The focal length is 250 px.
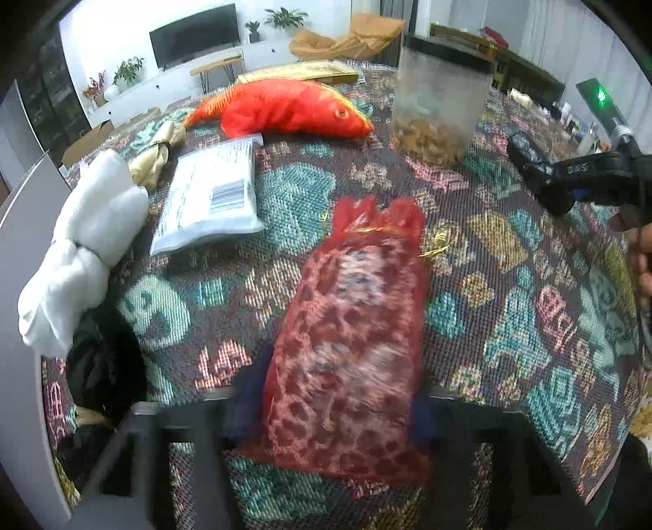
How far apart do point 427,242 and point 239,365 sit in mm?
139

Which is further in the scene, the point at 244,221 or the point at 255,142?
the point at 255,142

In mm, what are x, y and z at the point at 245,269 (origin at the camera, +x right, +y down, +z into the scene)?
(-52, -7, 149)

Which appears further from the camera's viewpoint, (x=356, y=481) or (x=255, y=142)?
(x=255, y=142)

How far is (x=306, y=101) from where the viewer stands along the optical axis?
0.642 ft

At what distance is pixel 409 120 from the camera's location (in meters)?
0.189

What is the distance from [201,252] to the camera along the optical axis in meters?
0.156

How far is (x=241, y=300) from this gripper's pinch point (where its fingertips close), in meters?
0.056

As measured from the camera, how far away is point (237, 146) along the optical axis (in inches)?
7.10

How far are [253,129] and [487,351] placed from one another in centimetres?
26.4

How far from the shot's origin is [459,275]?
0.483 feet

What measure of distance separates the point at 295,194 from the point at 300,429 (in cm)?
15.6

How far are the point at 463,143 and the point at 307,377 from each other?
0.798 ft

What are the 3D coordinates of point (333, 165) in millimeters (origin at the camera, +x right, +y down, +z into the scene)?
(4, -98, 199)

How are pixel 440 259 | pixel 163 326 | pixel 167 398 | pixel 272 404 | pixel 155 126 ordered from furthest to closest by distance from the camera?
pixel 155 126 → pixel 440 259 → pixel 163 326 → pixel 167 398 → pixel 272 404

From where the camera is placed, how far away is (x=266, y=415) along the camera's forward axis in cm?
8.3

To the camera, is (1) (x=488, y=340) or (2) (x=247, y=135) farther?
(2) (x=247, y=135)

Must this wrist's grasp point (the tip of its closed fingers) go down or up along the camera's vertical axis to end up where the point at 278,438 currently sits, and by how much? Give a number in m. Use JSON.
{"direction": "down", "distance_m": 0.023}

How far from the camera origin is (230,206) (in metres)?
0.143

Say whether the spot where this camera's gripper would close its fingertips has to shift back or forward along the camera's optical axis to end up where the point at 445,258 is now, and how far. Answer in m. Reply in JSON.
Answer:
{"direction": "forward", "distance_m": 0.023}

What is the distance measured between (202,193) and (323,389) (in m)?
0.146

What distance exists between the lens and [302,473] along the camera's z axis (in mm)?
93

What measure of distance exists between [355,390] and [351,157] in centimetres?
19.3

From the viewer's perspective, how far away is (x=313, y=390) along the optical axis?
3.29 inches

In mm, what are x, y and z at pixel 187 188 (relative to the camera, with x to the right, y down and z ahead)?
(-104, -67, 154)

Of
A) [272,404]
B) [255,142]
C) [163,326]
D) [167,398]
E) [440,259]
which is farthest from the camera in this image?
[255,142]

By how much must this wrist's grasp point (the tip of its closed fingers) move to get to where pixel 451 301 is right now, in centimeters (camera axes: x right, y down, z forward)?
(7.3, -2.2, 0.7)
